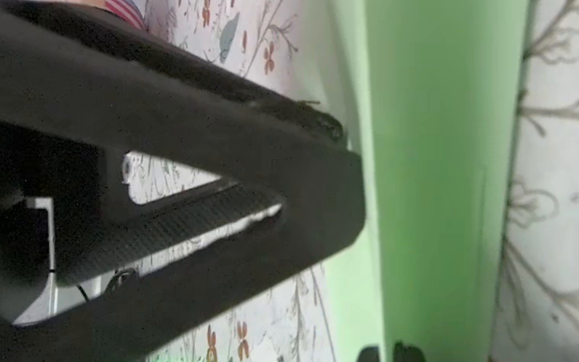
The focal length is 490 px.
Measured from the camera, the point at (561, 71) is 6.8 centimeters away.
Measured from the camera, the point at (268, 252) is 9.0 centimeters away.
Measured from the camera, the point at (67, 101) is 7.5 centimeters away.
